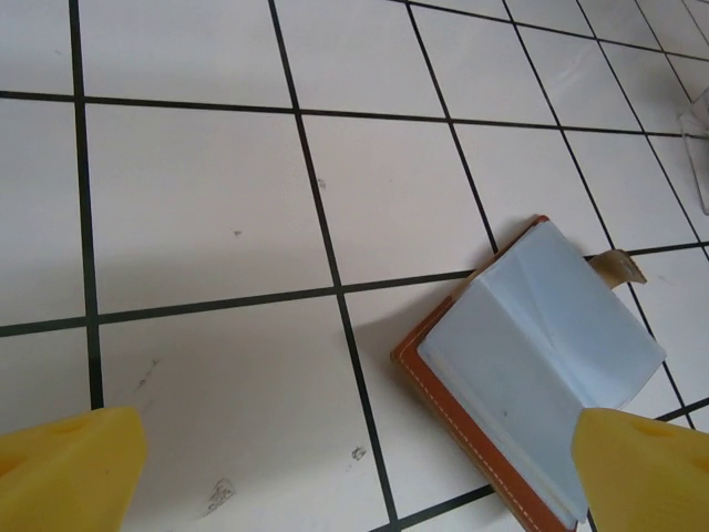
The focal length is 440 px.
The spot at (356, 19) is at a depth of 27.5 centimeters.
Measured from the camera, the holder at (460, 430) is 17.2 centimeters away.
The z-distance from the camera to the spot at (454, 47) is 30.3 centimeters.
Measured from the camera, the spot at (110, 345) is 15.9 centimeters away.
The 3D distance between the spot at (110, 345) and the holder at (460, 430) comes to 13.7 centimeters.
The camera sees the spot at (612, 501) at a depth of 8.1 centimeters.
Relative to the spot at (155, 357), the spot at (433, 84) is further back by 11.6 centimeters.
